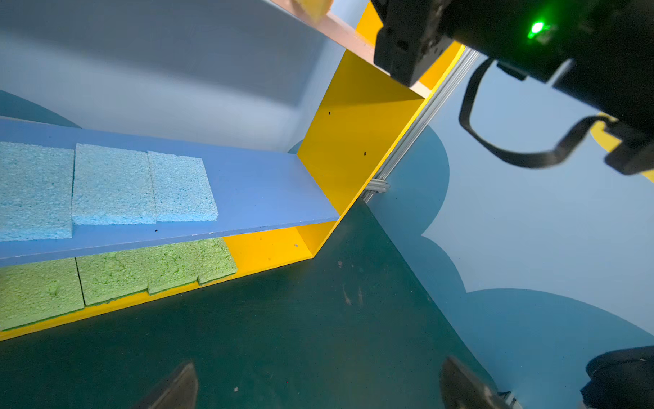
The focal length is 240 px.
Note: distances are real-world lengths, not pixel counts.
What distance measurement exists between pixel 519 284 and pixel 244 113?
80.1cm

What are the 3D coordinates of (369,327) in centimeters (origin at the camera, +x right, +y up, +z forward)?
(9.7, -26.7, 54.0)

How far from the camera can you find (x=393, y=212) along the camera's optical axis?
89.7cm

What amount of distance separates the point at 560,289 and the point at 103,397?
898mm

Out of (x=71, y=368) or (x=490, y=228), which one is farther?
(x=490, y=228)

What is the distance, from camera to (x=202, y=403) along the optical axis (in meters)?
0.299

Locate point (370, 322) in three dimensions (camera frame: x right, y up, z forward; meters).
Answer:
(0.101, -0.261, 0.552)

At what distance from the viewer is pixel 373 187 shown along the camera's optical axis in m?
0.899

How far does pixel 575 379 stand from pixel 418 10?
852 millimetres

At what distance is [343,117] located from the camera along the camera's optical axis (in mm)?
509

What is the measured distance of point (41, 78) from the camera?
364 mm

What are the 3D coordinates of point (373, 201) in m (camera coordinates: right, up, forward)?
(0.178, 0.003, 0.955)

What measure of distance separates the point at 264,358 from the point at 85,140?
38.9 centimetres

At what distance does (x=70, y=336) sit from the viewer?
27.9 centimetres

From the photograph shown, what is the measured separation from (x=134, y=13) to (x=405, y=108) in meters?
0.432

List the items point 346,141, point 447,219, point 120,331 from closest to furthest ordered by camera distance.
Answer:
point 120,331 → point 346,141 → point 447,219

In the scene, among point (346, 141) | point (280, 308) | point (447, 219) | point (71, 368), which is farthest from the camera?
point (447, 219)

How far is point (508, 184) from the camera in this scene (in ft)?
2.213

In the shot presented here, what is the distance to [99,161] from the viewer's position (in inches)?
11.59

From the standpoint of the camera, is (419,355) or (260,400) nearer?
(260,400)

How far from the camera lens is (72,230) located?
23.4 cm

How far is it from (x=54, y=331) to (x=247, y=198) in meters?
0.289

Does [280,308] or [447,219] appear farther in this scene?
[447,219]
